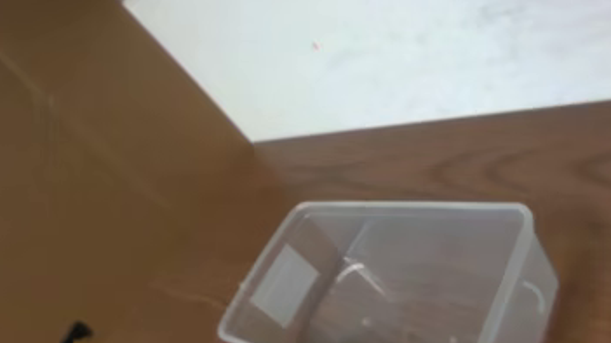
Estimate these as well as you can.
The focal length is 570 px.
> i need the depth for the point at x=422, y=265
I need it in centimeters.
62.5 cm
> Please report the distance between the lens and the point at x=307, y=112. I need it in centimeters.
97.5 cm
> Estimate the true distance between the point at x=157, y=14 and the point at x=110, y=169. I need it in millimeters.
280 mm
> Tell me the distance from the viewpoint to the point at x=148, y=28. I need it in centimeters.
105.1 cm
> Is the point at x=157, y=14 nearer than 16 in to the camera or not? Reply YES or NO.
NO
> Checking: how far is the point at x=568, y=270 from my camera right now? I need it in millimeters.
497 mm
